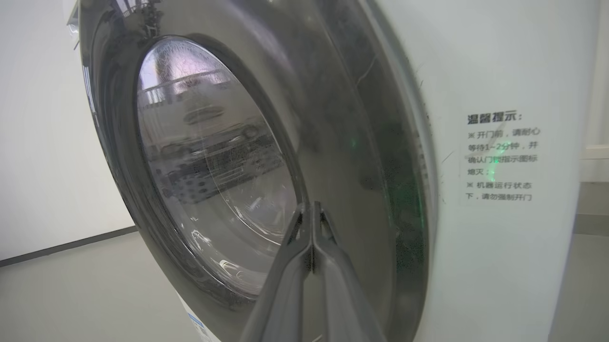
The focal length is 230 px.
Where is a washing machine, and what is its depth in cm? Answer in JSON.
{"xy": [457, 131], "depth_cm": 13.1}
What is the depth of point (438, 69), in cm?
12.7
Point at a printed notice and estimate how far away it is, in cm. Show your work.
Position in the image: (500, 147)
Endpoints: (501, 110), (501, 203)
Apparent span = 203 - 110 = 93 px
True span: about 4.9 cm
Depth = focal length * true span / apparent span = 230 * 4.9 / 93 = 12.1 cm
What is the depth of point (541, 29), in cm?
9.2
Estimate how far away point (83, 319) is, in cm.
83.9
